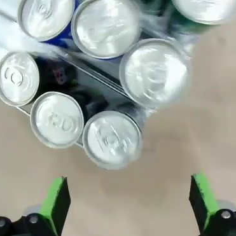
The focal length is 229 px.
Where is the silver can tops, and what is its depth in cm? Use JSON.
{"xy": [113, 139], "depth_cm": 19.9}
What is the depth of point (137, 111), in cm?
30.7
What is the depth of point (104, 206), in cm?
35.2
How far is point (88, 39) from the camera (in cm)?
16.7
